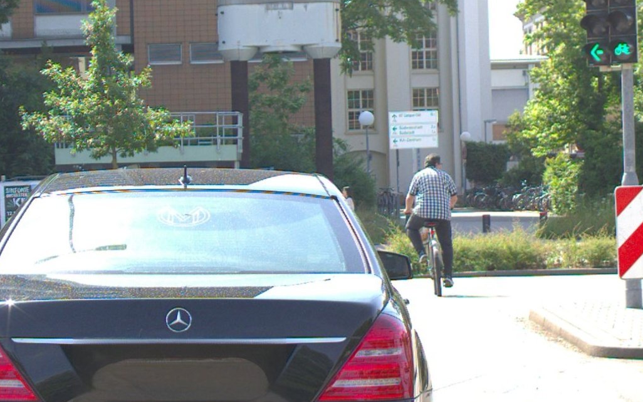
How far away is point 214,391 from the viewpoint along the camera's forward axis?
700cm

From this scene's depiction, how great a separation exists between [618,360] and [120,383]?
35.4ft

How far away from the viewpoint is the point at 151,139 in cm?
4540

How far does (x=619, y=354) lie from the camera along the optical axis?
17.3 meters

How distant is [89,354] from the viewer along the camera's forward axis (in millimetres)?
7017

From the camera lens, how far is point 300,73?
7081 centimetres

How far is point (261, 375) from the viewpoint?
7.03 metres

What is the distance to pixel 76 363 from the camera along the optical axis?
7.01 m

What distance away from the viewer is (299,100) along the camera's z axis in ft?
233

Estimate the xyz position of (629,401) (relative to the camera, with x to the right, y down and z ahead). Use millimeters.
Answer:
(2029, 1311, 14245)

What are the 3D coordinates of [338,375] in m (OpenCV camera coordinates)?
(0.05, 0.57, 7.02)

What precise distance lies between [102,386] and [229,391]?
0.51 meters

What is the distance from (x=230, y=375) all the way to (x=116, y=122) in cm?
3946

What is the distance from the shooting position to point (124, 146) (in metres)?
45.2

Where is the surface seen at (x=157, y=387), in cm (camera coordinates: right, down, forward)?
(-54, 61, 706)
